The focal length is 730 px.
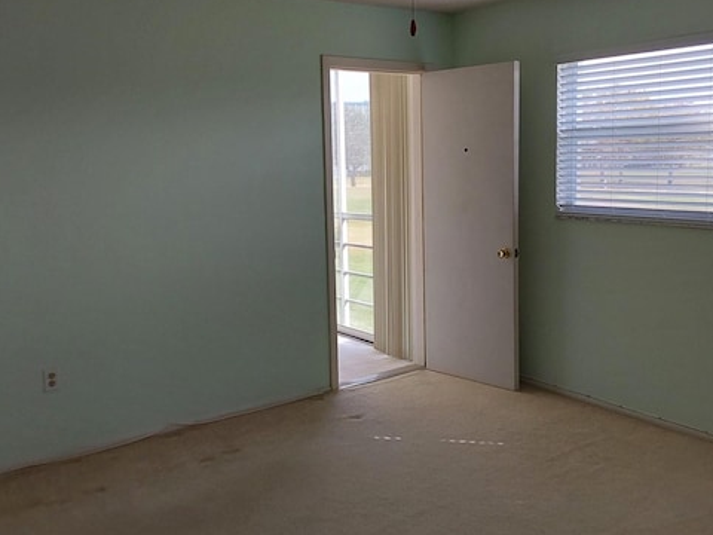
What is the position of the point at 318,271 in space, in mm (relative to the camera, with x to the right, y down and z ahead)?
(-229, 21, 4461)

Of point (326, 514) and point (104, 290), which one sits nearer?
point (326, 514)

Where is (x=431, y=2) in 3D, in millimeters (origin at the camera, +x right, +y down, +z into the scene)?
(462, -1634, 4414)

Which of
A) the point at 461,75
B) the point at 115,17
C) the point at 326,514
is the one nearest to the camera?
the point at 326,514

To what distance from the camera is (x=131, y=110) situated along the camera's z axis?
3713 millimetres

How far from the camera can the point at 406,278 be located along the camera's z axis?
17.4ft

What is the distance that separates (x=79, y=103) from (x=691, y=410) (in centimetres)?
346

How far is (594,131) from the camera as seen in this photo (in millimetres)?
4040

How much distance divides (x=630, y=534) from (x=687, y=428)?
1182mm

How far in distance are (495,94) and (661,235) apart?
1.27 m

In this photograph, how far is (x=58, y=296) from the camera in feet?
11.8

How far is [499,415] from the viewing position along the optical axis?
4.09m

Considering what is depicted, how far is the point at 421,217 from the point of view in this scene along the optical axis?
4.96 metres

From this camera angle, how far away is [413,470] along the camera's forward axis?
345 centimetres

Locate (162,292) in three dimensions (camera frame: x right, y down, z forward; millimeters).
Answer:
(-1023, 127, 3914)

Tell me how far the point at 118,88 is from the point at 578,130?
8.27 feet

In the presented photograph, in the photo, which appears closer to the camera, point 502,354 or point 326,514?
point 326,514

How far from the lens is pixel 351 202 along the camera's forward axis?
6824mm

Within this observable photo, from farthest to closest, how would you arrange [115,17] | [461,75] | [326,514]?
[461,75]
[115,17]
[326,514]

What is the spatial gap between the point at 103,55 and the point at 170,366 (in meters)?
1.63

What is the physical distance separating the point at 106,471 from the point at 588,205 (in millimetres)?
2917

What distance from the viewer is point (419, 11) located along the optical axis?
4.68 metres

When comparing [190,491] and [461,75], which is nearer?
[190,491]
